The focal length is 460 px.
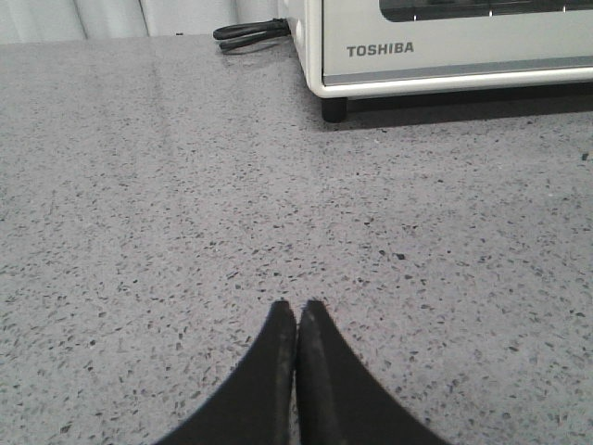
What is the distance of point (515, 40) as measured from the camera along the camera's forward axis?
0.279m

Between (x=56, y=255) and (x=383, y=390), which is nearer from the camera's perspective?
(x=383, y=390)

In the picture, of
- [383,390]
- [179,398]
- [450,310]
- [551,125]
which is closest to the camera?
[383,390]

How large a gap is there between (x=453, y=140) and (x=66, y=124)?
285 mm

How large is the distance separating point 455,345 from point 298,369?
9.3 centimetres

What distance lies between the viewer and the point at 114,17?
22.52 inches

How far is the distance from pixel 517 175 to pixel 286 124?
154 mm

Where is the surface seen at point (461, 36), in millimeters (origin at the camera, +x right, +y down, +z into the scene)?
(98, -100, 275)

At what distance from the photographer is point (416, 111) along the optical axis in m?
0.322

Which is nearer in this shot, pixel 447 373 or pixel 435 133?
pixel 447 373

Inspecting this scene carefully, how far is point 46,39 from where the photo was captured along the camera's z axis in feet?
1.926

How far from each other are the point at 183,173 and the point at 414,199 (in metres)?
0.137

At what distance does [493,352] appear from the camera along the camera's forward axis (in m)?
0.160

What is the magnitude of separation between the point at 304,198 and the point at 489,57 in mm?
148

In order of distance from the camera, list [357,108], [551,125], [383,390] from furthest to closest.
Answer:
[357,108]
[551,125]
[383,390]

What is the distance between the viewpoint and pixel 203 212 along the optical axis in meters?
0.242

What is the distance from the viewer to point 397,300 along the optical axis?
7.17 inches

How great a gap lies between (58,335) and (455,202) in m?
0.186

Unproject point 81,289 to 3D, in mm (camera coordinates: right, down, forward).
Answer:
(-94, 37, 201)

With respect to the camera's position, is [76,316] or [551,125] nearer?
[76,316]

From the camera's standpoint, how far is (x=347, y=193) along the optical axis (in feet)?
0.808

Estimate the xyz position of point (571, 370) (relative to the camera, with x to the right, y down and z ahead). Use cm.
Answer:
(9.0, 5.5, 15.2)

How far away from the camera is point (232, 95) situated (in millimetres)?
383
